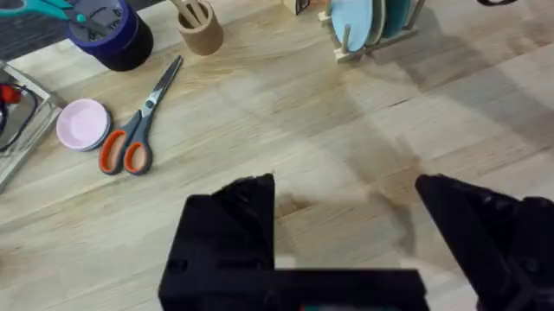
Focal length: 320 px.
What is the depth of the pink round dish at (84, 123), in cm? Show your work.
Real size ≈ 8.0 cm
Edges: (67, 146), (100, 102)
Size in the image = √((100 - 67)² + (146 - 102)²) = 55 px
Distance from the camera = focal length × real size / size in the image = 320 × 8.0 / 55 = 46.5 cm
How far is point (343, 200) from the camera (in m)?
0.427
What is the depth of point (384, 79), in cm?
46.2
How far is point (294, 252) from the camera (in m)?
0.417
